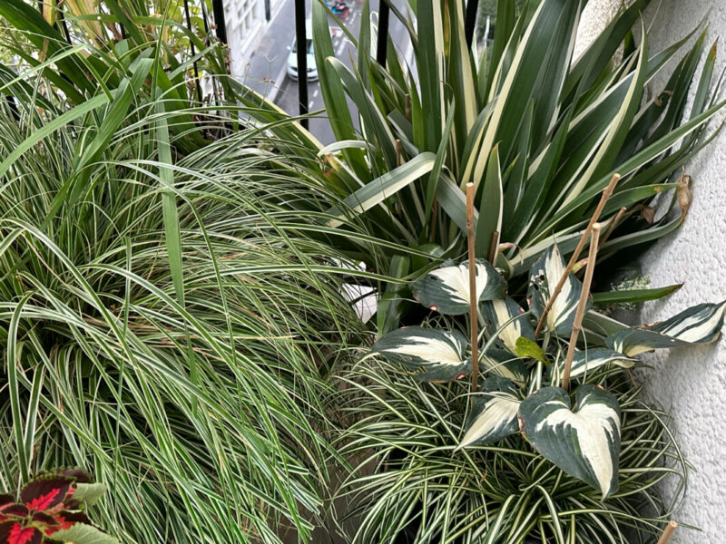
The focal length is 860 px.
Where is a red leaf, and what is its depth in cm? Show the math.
Pixel: (44, 492)
Edges: (22, 500), (72, 482)
Size in the image = √((72 - 22)² + (500 - 482)²) = 53 px
True size ≈ 5.3 cm
Depth = focal length × true size / size in the image = 860 × 5.3 / 53 = 86.0 cm
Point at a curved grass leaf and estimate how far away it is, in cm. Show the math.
Pixel: (383, 188)
Edges: (328, 221), (435, 156)
Size in the image = √((435 - 328)² + (221 - 156)²) = 125 px
True size ≈ 19.6 cm
Depth = focal length × true size / size in the image = 860 × 19.6 / 125 = 134.8 cm
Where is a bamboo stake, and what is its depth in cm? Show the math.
Pixel: (472, 288)
Edges: (468, 183), (475, 392)
Size in the image = √((475 - 468)² + (392 - 183)²) = 209 px
True size ≈ 25.7 cm
Depth = focal length × true size / size in the image = 860 × 25.7 / 209 = 105.8 cm
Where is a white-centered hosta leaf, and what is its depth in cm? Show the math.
Pixel: (576, 432)
Edges: (534, 393), (617, 472)
Size in the image = √((617 - 534)² + (472 - 393)²) = 115 px
True size ≈ 13.4 cm
Depth = focal length × true size / size in the image = 860 × 13.4 / 115 = 100.2 cm
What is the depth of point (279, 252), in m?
1.251
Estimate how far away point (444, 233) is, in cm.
148.5
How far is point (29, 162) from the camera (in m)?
1.215
